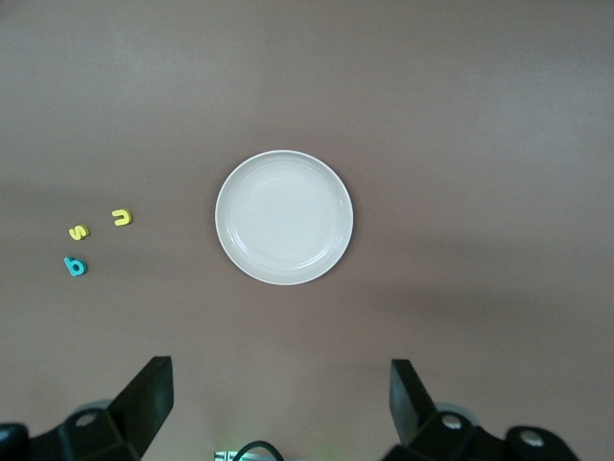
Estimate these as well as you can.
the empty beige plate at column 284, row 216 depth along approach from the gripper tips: 16 inches.
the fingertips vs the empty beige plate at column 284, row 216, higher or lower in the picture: Lower.
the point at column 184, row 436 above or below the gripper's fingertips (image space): Below.
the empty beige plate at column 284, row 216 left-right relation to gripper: Left.
